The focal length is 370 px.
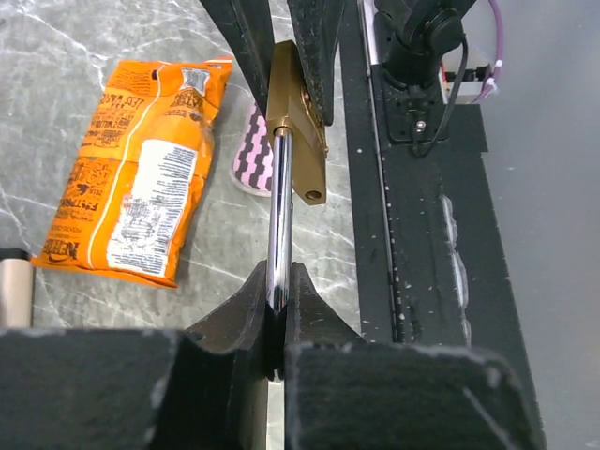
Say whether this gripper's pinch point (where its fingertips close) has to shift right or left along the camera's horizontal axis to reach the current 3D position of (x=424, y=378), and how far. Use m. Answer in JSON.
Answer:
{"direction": "right", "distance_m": 0.017}

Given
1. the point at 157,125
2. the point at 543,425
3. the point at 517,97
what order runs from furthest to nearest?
the point at 517,97 → the point at 157,125 → the point at 543,425

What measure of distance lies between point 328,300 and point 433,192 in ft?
0.553

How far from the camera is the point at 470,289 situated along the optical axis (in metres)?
0.374

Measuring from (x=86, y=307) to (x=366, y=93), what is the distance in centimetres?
41.0

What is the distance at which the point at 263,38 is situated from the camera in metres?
0.146

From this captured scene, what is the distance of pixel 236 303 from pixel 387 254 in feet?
1.048

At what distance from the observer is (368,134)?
44.5 centimetres

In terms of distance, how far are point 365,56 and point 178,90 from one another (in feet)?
0.798

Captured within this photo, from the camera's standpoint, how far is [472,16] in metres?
0.489

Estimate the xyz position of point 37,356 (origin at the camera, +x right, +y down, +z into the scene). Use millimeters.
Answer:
(-24, 12, 33)

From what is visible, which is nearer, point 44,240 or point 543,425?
point 543,425

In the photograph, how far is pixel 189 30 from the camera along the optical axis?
0.505m

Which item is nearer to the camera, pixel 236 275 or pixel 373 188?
pixel 236 275

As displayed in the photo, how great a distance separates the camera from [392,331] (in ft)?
1.222

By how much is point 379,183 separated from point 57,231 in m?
0.358

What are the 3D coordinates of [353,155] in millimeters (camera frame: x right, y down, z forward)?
(66, -86, 437)

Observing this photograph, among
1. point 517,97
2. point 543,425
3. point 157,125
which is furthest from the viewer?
point 517,97

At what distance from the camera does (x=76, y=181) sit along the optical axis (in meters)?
0.404

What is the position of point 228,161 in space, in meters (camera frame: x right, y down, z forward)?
(-0.084, -0.078, 0.437)

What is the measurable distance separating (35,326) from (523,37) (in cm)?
67.8

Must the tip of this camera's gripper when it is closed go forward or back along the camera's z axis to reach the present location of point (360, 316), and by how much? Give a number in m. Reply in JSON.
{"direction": "forward", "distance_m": 0.228}

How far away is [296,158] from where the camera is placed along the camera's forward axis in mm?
144

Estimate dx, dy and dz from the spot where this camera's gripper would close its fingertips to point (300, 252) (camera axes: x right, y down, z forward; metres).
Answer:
(0.008, 0.010, 0.249)

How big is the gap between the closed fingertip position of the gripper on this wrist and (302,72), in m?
0.083

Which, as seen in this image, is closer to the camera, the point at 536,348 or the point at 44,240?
the point at 536,348

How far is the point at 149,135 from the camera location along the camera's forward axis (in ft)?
1.326
